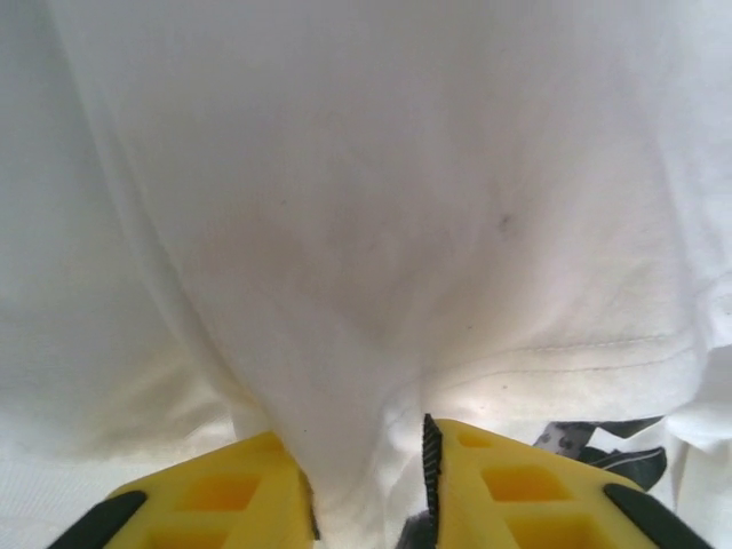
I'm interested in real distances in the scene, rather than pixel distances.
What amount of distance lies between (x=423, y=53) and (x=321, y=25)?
15 millimetres

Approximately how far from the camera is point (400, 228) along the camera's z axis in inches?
2.92

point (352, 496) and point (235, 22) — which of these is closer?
point (235, 22)

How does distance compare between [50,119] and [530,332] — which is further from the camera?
[530,332]

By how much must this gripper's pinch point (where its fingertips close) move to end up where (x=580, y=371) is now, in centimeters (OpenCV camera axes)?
(4.5, -1.4, 0.4)

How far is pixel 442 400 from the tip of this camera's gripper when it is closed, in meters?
0.017

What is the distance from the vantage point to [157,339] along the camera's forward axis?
0.269ft

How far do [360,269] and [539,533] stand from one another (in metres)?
0.045

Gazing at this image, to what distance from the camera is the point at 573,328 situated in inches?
3.71

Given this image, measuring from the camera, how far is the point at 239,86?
6.4 cm

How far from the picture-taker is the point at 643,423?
138 millimetres

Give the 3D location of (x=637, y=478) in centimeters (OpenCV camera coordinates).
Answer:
(8.8, 6.7, 14.5)

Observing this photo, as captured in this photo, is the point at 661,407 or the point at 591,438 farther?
the point at 591,438

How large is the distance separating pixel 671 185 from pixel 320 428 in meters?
0.088

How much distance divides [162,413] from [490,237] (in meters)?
0.073

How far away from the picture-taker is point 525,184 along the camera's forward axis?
77 mm

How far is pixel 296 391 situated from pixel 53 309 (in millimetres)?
45

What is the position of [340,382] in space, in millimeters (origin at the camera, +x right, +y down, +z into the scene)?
(-5, 19, 79)

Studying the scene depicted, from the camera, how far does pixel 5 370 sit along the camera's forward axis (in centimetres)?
8.0

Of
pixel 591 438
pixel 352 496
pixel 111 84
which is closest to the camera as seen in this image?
pixel 111 84

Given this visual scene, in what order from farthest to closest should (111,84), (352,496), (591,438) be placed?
(591,438) → (352,496) → (111,84)

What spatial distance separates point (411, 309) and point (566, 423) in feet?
0.236

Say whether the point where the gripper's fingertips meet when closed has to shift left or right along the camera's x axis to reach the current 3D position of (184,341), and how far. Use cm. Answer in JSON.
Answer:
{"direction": "left", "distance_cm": 3.4}

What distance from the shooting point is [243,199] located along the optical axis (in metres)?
0.068

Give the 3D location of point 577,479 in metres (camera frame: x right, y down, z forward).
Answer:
(0.031, 0.030, 0.065)

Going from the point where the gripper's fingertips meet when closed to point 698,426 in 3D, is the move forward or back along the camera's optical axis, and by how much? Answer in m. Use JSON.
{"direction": "forward", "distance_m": 0.056}

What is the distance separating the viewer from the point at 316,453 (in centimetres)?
7.8
